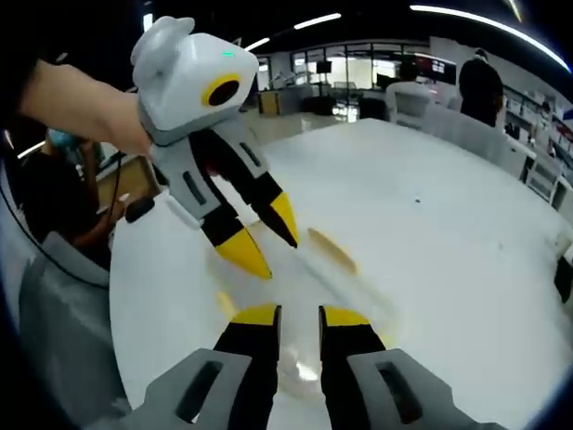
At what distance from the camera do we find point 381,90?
11.606 ft

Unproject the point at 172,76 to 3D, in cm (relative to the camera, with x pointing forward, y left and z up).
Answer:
(7.3, 6.3, 7.5)

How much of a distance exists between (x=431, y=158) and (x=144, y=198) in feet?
2.794

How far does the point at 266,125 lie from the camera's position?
3.862 metres

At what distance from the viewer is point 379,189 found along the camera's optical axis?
0.365 meters

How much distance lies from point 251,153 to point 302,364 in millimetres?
204

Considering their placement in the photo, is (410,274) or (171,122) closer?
(171,122)

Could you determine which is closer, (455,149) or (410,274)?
(410,274)

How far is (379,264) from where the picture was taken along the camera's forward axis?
23.4 centimetres

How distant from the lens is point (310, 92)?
431.9 centimetres

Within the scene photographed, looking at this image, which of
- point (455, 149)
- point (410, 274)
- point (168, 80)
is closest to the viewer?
point (168, 80)

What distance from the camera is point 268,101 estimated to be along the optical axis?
4.364m

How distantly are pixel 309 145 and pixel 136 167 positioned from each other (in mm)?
1638

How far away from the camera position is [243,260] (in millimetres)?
134

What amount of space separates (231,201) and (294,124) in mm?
3782

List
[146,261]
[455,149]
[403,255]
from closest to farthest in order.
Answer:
[403,255]
[146,261]
[455,149]

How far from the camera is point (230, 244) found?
13.0 centimetres

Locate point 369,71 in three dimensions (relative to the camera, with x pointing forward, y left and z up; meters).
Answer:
(3.607, -1.980, 3.581)

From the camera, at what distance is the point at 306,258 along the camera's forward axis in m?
0.260

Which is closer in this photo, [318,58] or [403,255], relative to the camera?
[403,255]

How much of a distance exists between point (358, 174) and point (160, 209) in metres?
0.488

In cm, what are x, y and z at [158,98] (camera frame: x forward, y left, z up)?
(8.0, 7.4, 6.7)

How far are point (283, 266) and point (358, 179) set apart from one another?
0.857 ft
